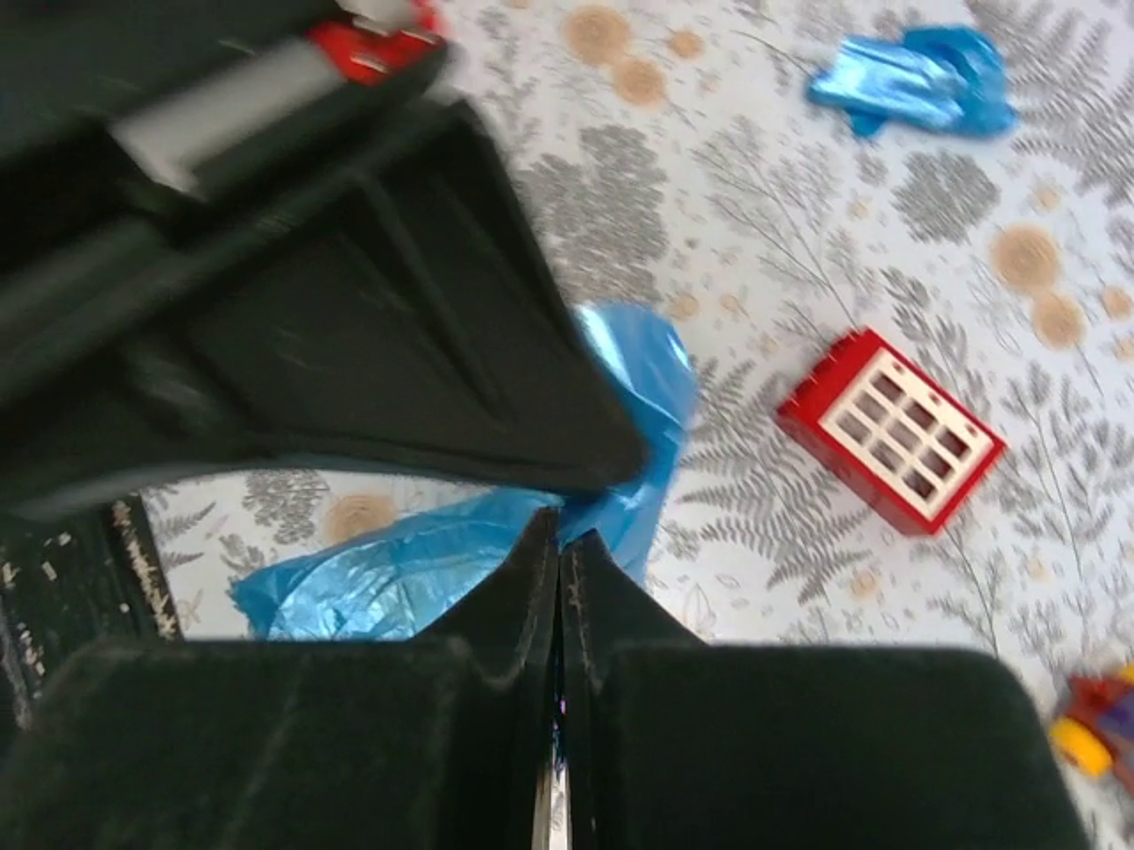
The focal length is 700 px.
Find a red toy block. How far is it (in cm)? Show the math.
Position in the image: (890, 429)
Endpoints: (847, 483), (932, 381)
Apparent size = √((932 - 847)² + (483 - 381)²) = 133 px
Physical size ≈ 6.8 cm
Distance = focal length · physical size / apparent size = 700 · 6.8 / 133 = 35.8 cm
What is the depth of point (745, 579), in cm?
37.9
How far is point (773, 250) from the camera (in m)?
0.404
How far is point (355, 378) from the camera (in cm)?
11.2
